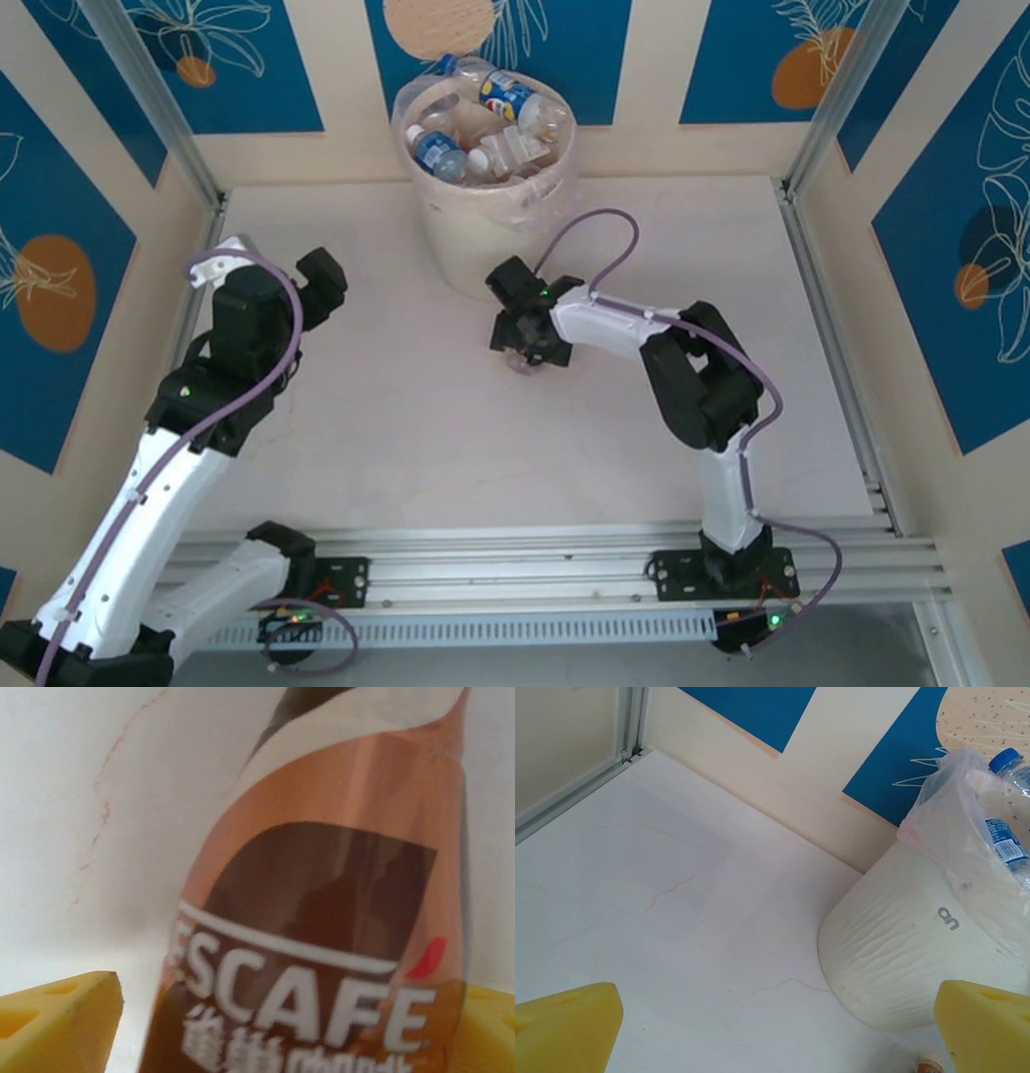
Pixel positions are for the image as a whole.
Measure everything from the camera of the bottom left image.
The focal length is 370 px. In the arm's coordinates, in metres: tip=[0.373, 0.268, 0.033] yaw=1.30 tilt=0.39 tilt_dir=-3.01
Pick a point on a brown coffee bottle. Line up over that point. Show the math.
Brown coffee bottle: pixel (337, 916)
Where the gripper would land: (266, 990)
Error right in the image ≈ 0.016 m
Error up in the image ≈ 0.028 m
Image right, in the arm's axes = (cos(yaw), sin(yaw)) = (cos(1.30), sin(1.30)) = (0.267, 0.964)
Image up, in the arm's axes = (-sin(yaw), cos(yaw)) = (-0.964, 0.267)
Move = error right × image right + error up × image up = 0.016 × (0.267, 0.964) + 0.028 × (-0.964, 0.267) = (-0.023, 0.023) m
New position = tip + move = (0.373, 0.268) + (-0.023, 0.023) = (0.350, 0.291) m
Distance to move = √((-0.023)² + 0.023²) = 0.033 m
Lined up already (within 0.02 m)? 0.033 ≥ 0.02, so no
